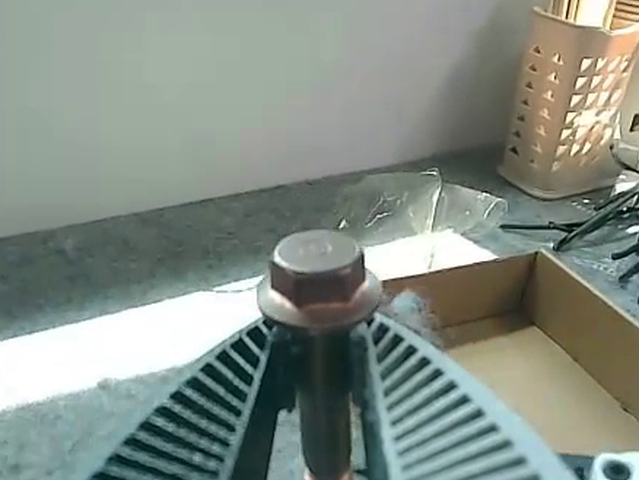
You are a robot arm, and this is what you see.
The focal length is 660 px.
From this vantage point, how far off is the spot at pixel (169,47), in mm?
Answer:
Around 472 millimeters.
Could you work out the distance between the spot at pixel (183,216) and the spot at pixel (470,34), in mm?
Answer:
Around 315 millimeters.
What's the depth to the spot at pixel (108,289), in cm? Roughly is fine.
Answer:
Around 43 centimeters.
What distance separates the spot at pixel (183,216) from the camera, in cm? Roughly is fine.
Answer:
Around 52 centimeters.
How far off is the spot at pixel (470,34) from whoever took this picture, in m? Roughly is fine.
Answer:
Around 0.61 meters.
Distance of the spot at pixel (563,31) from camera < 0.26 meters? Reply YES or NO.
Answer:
NO.
